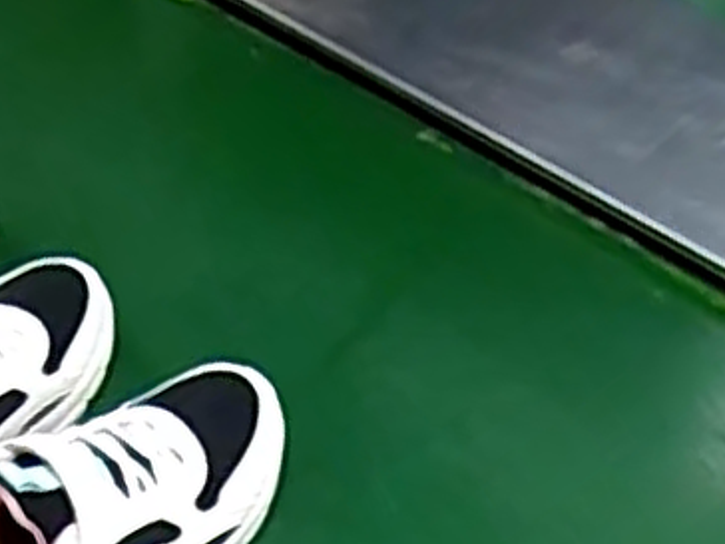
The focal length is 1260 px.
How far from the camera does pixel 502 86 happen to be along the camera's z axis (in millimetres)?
929

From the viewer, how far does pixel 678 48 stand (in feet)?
3.12

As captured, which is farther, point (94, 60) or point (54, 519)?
point (94, 60)

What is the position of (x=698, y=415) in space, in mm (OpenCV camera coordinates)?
(205, 88, 778)

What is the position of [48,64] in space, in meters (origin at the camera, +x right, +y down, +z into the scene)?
(-0.227, -0.150, 0.911)

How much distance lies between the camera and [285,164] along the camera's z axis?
0.90 m

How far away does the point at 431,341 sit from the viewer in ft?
2.59

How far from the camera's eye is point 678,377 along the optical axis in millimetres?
792

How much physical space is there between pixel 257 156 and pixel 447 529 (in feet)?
1.03

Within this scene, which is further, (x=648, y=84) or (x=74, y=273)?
(x=648, y=84)

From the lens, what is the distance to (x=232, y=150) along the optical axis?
89.8 centimetres

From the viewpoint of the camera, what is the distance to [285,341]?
0.78 metres

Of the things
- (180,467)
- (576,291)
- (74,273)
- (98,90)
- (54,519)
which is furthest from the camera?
(98,90)

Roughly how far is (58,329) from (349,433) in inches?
7.12

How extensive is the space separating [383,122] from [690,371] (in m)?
0.28

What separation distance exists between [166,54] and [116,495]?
1.409ft

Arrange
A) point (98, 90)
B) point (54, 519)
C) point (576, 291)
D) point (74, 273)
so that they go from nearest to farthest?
point (54, 519) < point (74, 273) < point (576, 291) < point (98, 90)

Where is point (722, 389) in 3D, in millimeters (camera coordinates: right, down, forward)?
(222, 73, 788)

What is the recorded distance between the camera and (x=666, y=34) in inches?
37.80

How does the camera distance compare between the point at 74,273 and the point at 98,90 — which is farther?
the point at 98,90

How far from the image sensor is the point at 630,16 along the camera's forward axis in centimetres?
97.2

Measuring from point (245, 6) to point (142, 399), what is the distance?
410 mm

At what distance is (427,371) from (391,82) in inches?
10.66
